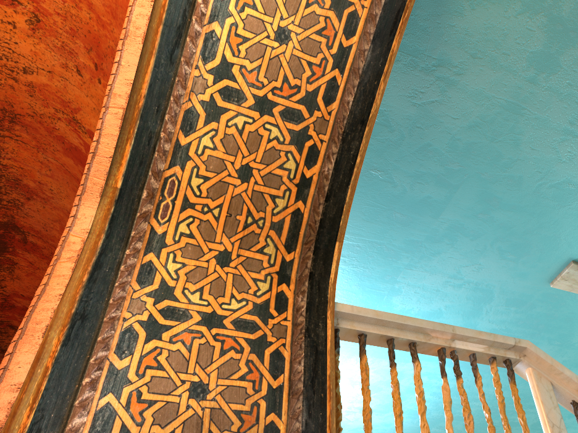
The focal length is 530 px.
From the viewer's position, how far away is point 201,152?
2.77 meters

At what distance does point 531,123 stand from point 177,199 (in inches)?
93.3

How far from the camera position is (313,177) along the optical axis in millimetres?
2859

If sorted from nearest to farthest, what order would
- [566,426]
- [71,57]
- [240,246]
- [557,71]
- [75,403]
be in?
[75,403]
[240,246]
[557,71]
[71,57]
[566,426]

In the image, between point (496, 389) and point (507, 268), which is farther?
point (507, 268)

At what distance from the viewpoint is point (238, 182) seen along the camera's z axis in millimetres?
2796

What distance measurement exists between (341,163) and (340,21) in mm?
707

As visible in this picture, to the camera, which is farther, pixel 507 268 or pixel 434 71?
pixel 507 268

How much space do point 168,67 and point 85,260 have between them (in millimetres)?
951

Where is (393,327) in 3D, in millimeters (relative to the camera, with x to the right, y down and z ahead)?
(564, 601, 2795)

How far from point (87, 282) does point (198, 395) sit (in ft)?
2.23

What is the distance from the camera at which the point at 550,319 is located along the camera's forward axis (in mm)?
4944

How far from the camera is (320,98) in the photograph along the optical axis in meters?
2.83

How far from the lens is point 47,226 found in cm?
535

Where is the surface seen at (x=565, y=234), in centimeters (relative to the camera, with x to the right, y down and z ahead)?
(235, 14, 415)

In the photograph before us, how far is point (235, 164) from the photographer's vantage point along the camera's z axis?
2.79 meters

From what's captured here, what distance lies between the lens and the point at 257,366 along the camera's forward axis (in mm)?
2337

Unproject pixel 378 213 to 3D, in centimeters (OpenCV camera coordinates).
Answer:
(68, -3, 410)

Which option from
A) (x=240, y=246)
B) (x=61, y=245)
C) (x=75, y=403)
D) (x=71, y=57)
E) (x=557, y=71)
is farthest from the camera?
(x=71, y=57)

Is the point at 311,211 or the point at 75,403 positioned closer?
the point at 75,403

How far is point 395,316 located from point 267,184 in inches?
38.3

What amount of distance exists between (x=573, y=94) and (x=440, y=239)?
1533mm

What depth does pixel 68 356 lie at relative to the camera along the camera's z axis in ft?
7.13
